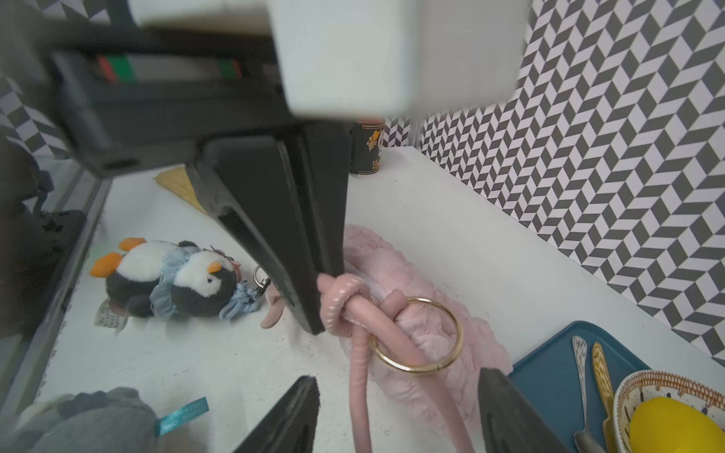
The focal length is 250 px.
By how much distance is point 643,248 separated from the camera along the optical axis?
0.398m

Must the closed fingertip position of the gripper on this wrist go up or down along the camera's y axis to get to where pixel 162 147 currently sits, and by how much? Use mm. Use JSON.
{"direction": "up", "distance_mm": 72}

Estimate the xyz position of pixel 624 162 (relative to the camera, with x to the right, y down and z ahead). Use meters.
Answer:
(0.397, -0.108, 0.402)

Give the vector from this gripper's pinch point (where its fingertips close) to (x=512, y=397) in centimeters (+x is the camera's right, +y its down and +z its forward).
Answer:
(3.6, -1.0, -2.8)

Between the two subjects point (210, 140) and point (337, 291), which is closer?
point (210, 140)

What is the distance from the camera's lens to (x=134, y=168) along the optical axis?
0.070 m

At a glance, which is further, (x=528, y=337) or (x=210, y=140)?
(x=528, y=337)

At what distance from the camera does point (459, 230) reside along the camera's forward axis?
1.674ft

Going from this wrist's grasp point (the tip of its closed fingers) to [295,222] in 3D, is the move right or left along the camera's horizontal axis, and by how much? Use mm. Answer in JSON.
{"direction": "left", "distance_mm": 31}

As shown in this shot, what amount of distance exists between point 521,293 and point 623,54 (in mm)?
373

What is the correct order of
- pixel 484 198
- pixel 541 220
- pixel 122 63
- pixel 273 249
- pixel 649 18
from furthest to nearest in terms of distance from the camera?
pixel 484 198 > pixel 541 220 > pixel 649 18 > pixel 273 249 > pixel 122 63

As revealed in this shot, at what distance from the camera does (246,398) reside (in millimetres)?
228

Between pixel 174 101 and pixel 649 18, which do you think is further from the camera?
pixel 649 18

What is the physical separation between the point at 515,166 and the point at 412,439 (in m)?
0.528

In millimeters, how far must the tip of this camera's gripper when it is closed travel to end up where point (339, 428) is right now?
169

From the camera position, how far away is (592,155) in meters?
0.437

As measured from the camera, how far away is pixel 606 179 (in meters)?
0.425

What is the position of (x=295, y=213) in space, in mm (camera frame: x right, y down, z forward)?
(-31, -7, 97)

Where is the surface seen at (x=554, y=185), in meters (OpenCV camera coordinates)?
(0.349, -0.088, 0.495)

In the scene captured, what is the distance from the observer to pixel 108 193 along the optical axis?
0.407 metres

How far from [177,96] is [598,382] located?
426 millimetres

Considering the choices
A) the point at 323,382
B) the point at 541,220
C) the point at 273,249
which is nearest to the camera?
the point at 273,249

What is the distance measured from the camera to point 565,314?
1.251 feet

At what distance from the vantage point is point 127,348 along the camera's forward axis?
0.244 metres

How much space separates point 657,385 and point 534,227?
320 mm

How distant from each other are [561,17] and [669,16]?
0.147 metres

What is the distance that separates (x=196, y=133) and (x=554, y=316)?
0.460 meters
